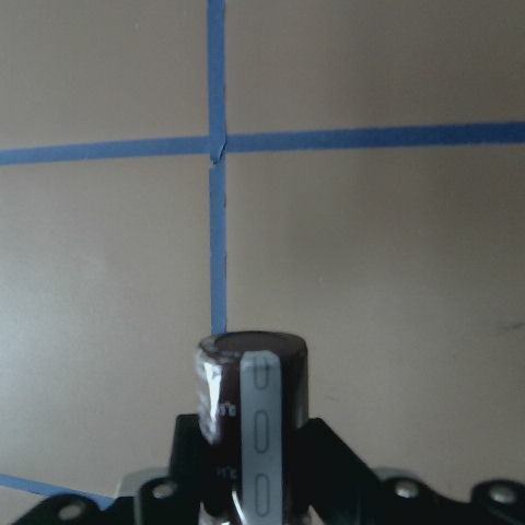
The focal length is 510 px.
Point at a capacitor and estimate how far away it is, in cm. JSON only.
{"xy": [252, 372], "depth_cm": 12.1}
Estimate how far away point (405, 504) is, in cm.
10.6
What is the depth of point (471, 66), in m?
0.232
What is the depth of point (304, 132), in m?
0.263
